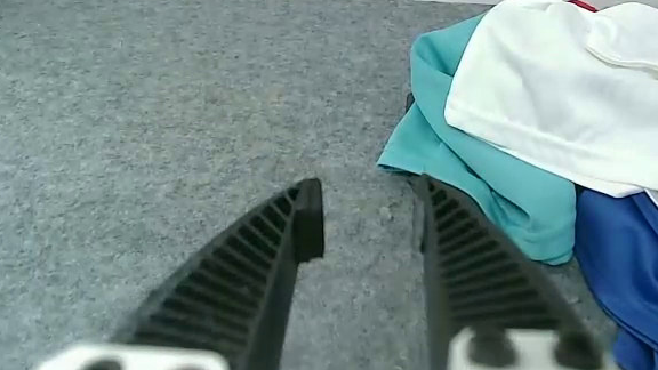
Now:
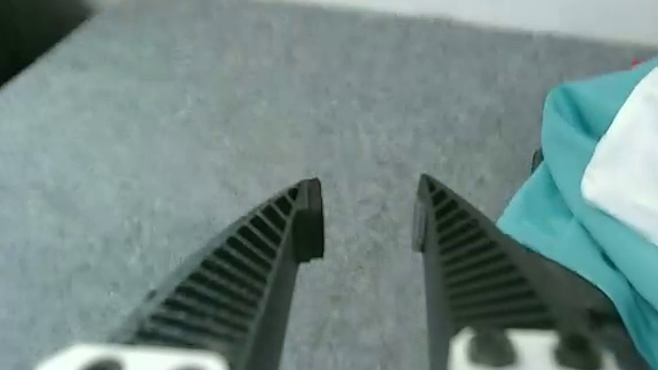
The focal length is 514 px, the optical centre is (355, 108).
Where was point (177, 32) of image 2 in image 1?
[51, 23]
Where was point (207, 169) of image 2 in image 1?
[101, 146]
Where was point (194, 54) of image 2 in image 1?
[73, 42]
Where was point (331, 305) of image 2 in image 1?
hidden
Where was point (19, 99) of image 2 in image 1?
out of view
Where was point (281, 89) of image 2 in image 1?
[169, 67]
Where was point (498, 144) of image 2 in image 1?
[376, 93]
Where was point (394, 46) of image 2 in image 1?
[276, 20]
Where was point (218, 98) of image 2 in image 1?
[105, 81]
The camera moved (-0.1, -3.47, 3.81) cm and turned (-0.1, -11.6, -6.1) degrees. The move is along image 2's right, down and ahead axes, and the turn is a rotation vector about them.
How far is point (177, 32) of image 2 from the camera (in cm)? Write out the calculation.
Same point in image 1: (51, 23)
Lens distortion: small
Without the rotation = (51, 23) rotated by (0.1, 11.6, 6.1) degrees = (187, 6)
Disparity in y = 6 - 32 = -26 px
Pixels from centre = 6 - 108 = -102 px
Depth = (focal length * move down - pixels from centre * move ahead) / disparity = (514 * (-3.47) - (-102) * 3.81) / (-26) = (-1783.58 - (-388.62)) / (-26) = -1394.96 / (-26) = 53.7 cm
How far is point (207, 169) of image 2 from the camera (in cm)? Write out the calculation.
Same point in image 1: (101, 146)
Lens distortion: small
Without the rotation = (101, 146) rotated by (0.1, 11.6, 6.1) degrees = (218, 122)
Disparity in y = 122 - 169 = -47 px
Pixels from centre = 122 - 108 = 14 px
Depth = (focal length * move down - pixels from centre * move ahead) / disparity = (514 * (-3.47) - 14 * 3.81) / (-47) = (-1783.58 - 53.34) / (-47) = -1836.92 / (-47) = 39.1 cm
